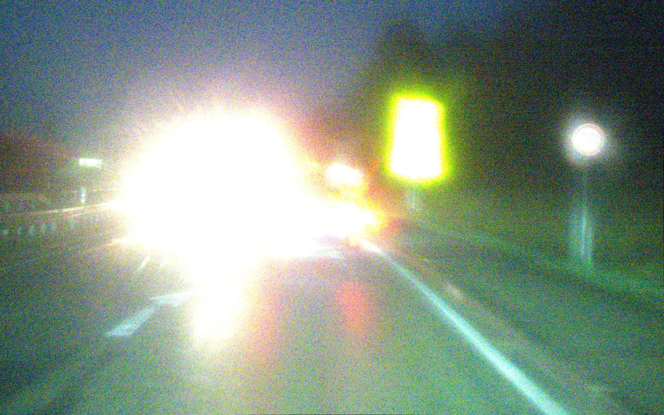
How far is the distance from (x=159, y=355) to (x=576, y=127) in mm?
13892

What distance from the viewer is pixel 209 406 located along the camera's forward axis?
8.22 m

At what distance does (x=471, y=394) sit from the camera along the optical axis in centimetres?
881

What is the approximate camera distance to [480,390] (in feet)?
29.1

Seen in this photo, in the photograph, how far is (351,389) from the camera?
341 inches

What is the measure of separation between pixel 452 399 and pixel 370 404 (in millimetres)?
584

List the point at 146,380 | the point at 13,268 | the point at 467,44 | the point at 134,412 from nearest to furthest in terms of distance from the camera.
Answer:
the point at 134,412, the point at 146,380, the point at 13,268, the point at 467,44

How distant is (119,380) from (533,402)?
3.14 metres

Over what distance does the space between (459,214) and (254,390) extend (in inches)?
1887

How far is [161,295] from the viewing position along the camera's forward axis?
50.9ft

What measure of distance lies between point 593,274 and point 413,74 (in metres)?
34.8

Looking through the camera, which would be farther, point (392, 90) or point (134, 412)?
point (392, 90)

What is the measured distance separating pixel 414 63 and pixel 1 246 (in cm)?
3543

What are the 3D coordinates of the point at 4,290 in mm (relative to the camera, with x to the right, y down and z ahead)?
(-4413, 1178, 16091)

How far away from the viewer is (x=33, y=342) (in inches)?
439

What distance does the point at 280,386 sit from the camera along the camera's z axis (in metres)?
8.74

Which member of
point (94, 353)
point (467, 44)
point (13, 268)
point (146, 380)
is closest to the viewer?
point (146, 380)

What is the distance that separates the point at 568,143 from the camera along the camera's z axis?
22.4 m

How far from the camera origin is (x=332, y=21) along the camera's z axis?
56.0 meters

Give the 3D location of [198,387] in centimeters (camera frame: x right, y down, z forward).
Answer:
(-98, 136, 885)

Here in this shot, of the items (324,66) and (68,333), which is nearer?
(68,333)

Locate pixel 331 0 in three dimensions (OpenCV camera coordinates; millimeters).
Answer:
(93, -9500, 55786)

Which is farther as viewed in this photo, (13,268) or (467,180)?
(467,180)
